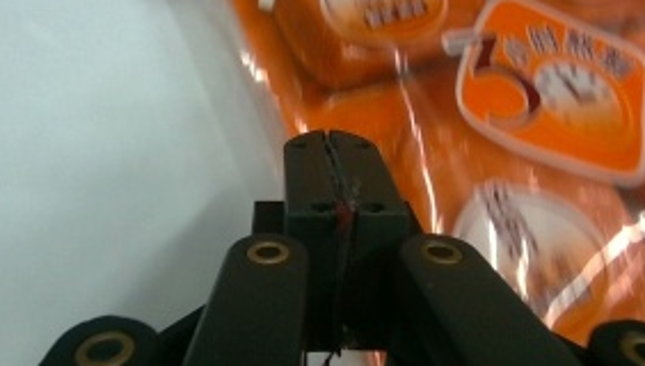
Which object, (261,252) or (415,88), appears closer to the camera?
(261,252)

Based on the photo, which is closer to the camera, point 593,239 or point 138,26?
point 593,239

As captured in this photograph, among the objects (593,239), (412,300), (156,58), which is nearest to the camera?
(412,300)

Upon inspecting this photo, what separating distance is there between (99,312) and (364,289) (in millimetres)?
77

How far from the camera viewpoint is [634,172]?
0.126 m

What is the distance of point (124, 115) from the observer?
139mm

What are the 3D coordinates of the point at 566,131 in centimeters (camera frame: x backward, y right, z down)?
(-12.9, 6.1, -1.3)

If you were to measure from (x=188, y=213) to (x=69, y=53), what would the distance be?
0.065 metres

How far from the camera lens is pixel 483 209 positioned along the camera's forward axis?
11.7 cm

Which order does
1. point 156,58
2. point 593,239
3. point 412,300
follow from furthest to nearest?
1. point 156,58
2. point 593,239
3. point 412,300

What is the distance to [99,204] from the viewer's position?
12.8 centimetres

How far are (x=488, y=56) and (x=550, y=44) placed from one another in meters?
0.019

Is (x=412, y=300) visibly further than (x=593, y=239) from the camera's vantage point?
No

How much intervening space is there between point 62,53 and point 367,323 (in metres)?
0.126

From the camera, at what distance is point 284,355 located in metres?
0.048

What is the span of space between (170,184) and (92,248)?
1.02 inches

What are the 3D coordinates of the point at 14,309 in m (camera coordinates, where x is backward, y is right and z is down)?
(-0.115, -0.075, 0.031)

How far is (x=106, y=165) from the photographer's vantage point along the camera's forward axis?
13.3cm

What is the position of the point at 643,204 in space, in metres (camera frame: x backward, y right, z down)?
(-0.123, 0.075, 0.005)

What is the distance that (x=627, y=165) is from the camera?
0.127 meters

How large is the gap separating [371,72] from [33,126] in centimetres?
9.6

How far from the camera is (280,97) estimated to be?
0.134 meters

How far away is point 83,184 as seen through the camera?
130 mm
